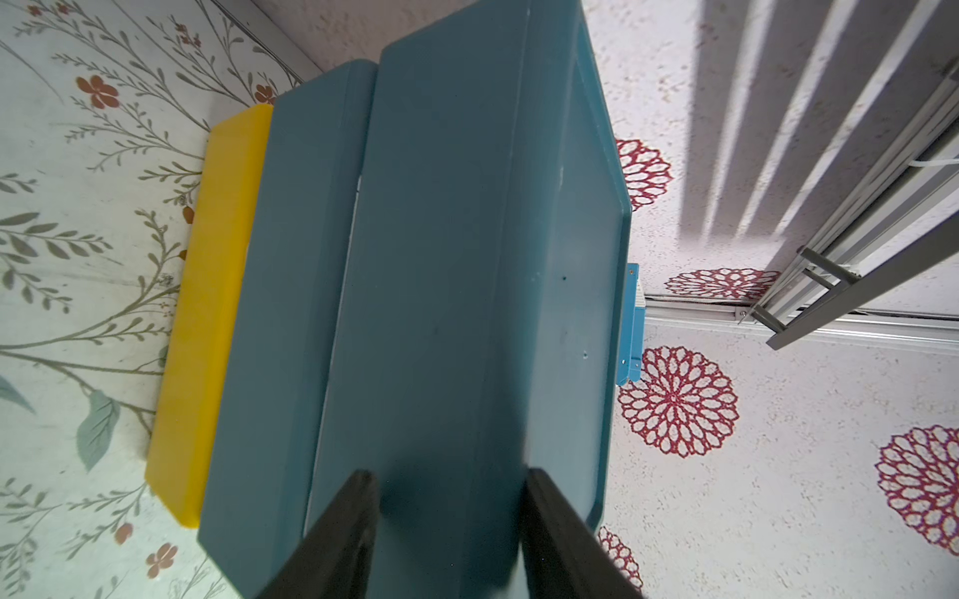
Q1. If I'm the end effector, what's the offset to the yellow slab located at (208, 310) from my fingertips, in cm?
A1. Head 12.3 cm to the left, 0.7 cm up and 8.4 cm forward.

